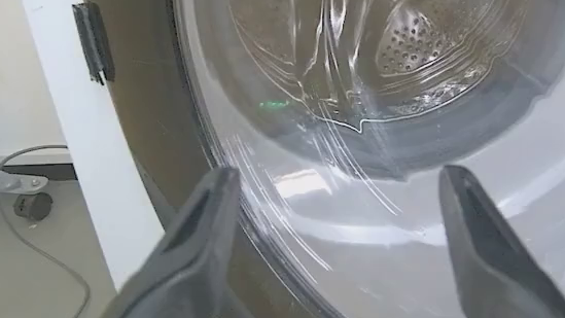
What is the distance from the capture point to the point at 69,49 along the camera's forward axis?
17.44 inches

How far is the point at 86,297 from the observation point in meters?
0.855

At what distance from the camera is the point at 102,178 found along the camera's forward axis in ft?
1.675

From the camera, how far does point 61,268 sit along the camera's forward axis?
36.50 inches

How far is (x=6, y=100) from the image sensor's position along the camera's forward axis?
1087 millimetres
